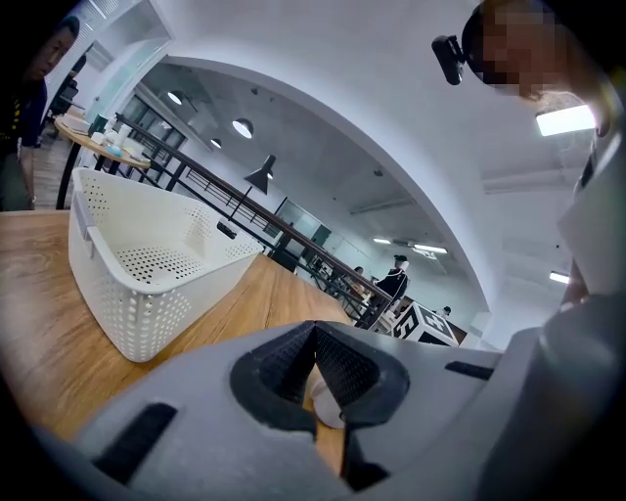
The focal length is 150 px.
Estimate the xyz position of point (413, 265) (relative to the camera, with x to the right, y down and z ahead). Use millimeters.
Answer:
(3865, 636, 4972)

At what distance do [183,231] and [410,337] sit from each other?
557 millimetres

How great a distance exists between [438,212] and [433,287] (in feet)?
13.92

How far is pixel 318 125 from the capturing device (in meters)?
2.67

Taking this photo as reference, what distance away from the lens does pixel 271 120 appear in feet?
10.17

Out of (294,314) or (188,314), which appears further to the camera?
(294,314)

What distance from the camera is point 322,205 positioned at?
584.7 centimetres

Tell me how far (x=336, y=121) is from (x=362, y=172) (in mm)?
2539

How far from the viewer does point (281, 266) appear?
897mm

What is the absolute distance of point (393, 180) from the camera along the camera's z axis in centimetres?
296.6

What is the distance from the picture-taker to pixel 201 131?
3.75 meters

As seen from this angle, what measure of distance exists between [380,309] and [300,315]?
1.31 m

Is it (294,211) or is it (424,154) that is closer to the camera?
(424,154)

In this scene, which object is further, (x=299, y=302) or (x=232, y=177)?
(x=232, y=177)

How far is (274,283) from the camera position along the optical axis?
1.974ft

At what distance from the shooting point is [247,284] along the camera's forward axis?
0.46 metres

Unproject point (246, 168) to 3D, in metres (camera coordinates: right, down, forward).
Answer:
(-2.515, -3.103, 4.991)

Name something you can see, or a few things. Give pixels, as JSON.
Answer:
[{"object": "basket", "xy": [127, 283]}]
